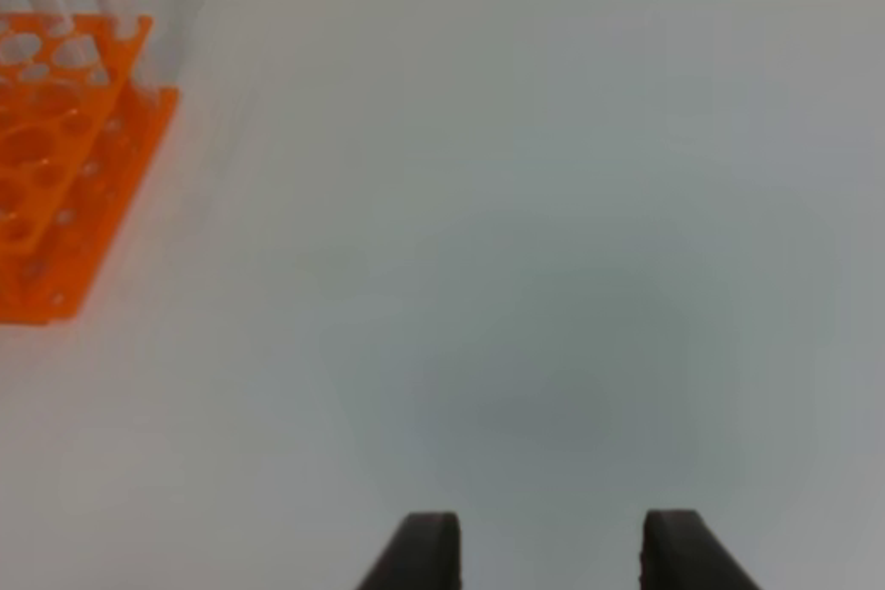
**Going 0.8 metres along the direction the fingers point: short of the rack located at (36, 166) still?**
No

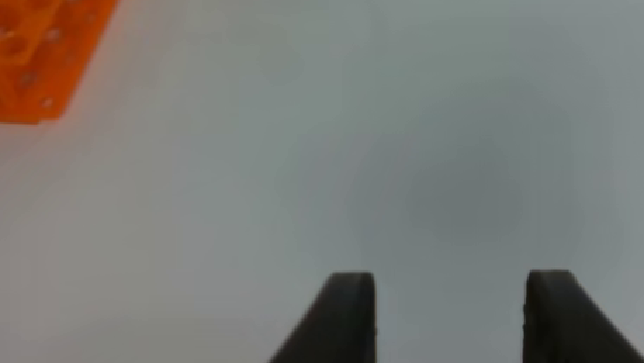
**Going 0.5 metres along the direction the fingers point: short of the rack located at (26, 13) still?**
No

